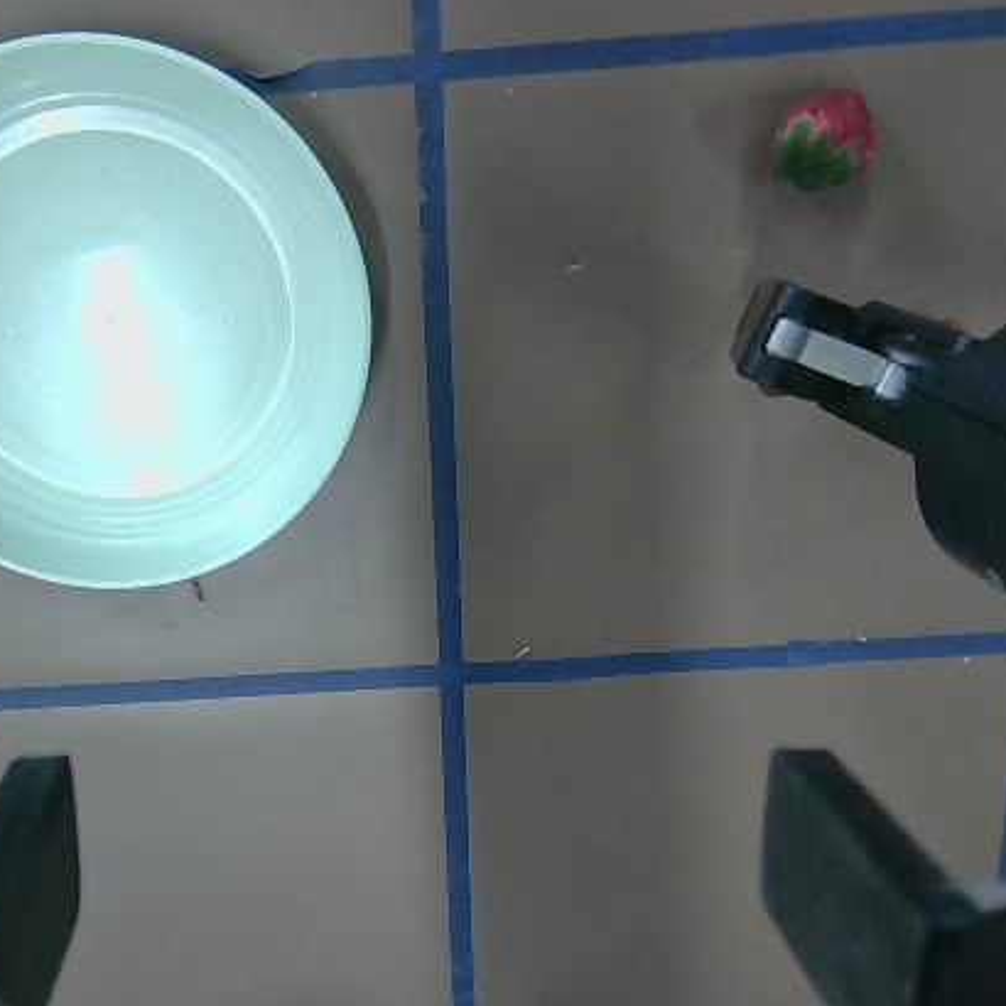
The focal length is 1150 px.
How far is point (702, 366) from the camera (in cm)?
43.3
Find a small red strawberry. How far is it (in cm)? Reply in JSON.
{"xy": [825, 133], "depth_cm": 37.9}
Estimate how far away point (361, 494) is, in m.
0.452
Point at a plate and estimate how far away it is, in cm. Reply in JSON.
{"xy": [96, 303], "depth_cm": 42.4}
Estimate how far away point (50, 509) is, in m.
0.443
